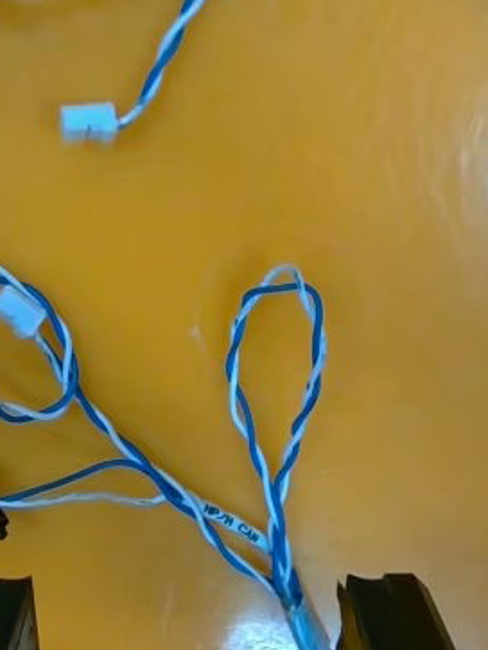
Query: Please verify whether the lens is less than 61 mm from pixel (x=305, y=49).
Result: nope
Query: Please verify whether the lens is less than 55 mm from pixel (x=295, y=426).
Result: nope
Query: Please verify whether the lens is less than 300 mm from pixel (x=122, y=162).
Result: yep
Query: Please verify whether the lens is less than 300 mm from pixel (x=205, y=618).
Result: yep
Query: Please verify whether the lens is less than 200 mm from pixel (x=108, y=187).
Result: yep
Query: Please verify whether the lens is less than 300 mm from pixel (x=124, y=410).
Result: yep
